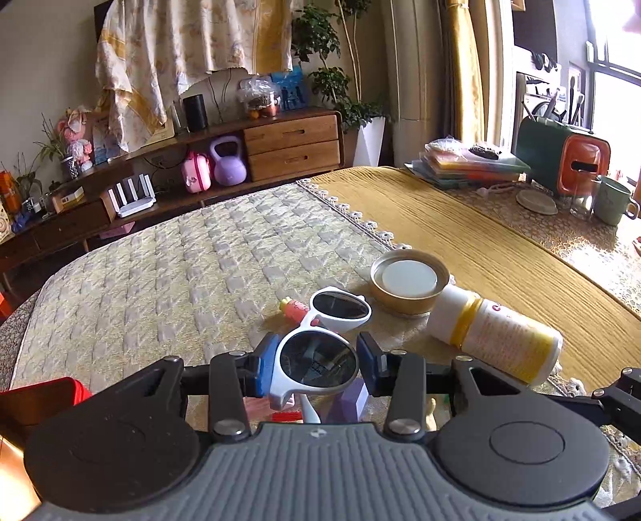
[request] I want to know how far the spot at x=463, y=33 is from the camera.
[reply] 106.2cm
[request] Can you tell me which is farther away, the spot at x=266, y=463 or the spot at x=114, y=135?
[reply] the spot at x=114, y=135
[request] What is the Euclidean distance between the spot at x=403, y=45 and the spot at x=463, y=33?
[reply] 35.6cm
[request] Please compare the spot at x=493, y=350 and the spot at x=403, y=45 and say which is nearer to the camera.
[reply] the spot at x=493, y=350
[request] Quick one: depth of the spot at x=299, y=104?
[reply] 161.9cm
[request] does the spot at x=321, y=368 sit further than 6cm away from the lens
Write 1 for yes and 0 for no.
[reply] 1
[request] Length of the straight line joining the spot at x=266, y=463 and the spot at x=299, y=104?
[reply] 187.3cm
